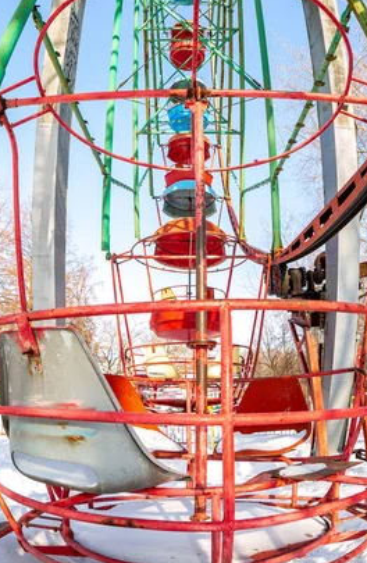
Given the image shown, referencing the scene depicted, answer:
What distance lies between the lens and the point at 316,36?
8.48 meters

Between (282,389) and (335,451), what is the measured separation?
3.45 m

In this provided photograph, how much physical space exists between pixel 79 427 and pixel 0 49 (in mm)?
2606

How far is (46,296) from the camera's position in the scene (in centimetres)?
760

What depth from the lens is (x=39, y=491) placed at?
5645 millimetres

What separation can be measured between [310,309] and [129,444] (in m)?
0.82

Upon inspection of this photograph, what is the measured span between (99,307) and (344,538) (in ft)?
5.43

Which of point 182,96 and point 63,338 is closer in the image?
point 63,338

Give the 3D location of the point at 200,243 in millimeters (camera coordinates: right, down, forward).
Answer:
(76, -164, 2651)

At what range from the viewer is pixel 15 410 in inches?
89.0

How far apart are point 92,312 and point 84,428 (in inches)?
19.2

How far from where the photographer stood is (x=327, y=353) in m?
7.85

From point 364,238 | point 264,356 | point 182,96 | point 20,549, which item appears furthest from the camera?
point 264,356

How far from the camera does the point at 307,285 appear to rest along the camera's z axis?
291 inches

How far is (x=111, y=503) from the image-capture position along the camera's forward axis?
3.94 meters

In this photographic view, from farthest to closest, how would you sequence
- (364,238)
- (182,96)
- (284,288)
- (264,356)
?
(264,356) > (364,238) > (284,288) > (182,96)

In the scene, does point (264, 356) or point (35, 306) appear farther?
point (264, 356)

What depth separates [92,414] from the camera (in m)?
2.08

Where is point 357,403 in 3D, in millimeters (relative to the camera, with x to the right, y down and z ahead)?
(792, 553, 2821)

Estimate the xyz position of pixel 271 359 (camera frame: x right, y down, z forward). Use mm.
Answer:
(5128, 4490, 35896)

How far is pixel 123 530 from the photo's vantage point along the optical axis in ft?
10.9

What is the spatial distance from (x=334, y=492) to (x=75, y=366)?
5.66 feet

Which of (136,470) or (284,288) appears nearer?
(136,470)
